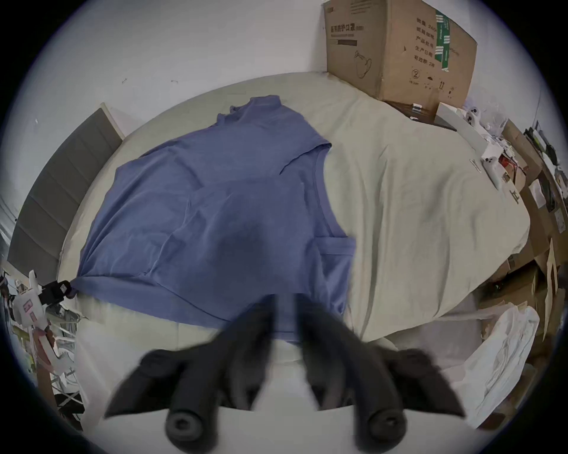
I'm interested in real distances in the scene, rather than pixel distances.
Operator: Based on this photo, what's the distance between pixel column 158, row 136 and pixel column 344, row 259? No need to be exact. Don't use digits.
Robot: Seventy-four centimetres.
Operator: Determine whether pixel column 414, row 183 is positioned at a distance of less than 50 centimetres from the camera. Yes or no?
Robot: Yes.
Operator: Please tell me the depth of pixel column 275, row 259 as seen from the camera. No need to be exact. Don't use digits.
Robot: Eighteen centimetres.
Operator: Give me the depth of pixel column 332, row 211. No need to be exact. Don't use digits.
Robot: Twenty-one centimetres.
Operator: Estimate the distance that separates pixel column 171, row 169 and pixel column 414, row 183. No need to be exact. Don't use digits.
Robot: Forty-eight centimetres.
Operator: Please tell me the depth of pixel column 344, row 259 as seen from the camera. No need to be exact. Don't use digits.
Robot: Seventeen centimetres.
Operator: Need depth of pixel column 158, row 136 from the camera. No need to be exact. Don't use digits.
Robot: Forty-seven centimetres.
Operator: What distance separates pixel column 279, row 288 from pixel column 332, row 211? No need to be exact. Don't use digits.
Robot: Eleven centimetres.
